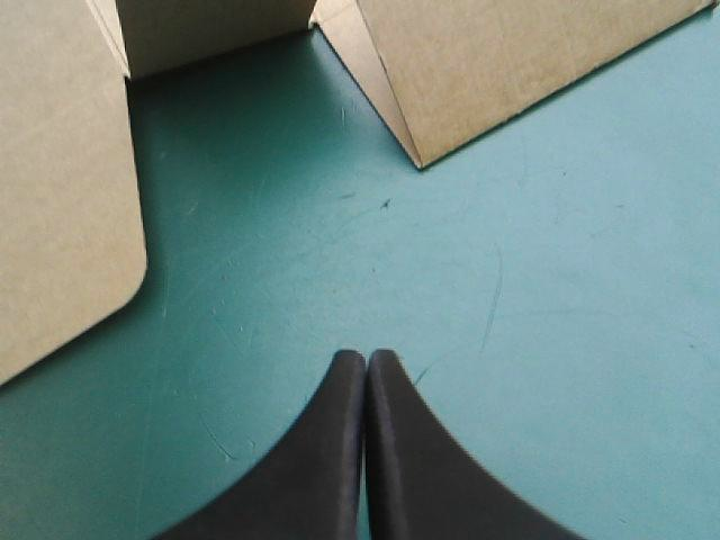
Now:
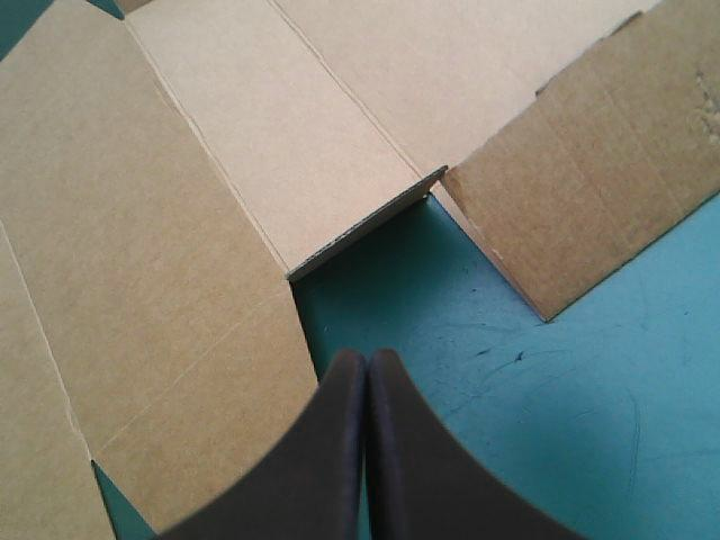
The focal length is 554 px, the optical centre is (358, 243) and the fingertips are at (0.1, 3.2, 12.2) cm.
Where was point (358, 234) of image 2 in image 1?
[222, 38]
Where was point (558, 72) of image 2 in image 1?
out of view
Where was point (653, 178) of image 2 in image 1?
[555, 19]
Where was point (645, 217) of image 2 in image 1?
[539, 66]
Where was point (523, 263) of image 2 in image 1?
[409, 82]
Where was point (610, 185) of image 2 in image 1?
[513, 12]
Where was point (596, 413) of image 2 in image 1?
[459, 265]
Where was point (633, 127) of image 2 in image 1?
out of view
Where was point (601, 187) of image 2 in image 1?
[504, 12]
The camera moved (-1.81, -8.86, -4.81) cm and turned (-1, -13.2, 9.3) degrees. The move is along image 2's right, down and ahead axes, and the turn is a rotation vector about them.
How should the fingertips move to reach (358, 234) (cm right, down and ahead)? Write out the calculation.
Same point in image 1: (222, 38)
Lens distortion: small
Without the rotation = (222, 38) rotated by (1, 13.2, -9.3) degrees = (320, 48)
Disparity in y = 48 − 234 = -186 px
Pixels from centre = 48 − 243 = -195 px
Depth = (focal length × move down − pixels from centre × move ahead) / disparity = (554 × (-8.86) − (-195) × (-4.81)) / (-186) = (-4908.44 − 937.95) / (-186) = -5846.39 / (-186) = 31.4 cm
Right of the camera = (x − centre x) × depth / focal length = (358 − 358) × 31.4 / 554 = 0.0 cm
Down from the camera = (y − centre y) × depth / focal length = (234 − 243) × 31.4 / 554 = -0.5 cm
From the fingertips = (right, down, depth) − fingertips = (0.0, -0.5, 31.4) − (0.1, 3.2, 12.2) = (-0.1, -3.7, 19.2) cm
Would closing now pinch that exact spot? no
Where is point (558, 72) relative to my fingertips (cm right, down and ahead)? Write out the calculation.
Same point in image 1: out of view, so can't triangulate
Estimated depth ≈ 31.4 cm
Right of the camera ≈ 11.2 cm
Down from the camera ≈ -9.6 cm
From the fingertips = (right, down, depth) − fingertips = (11.2, -9.6, 31.4) − (0.1, 3.2, 12.2) = (11.1, -12.8, 19.2) cm
Would closing now pinch that exact spot? no
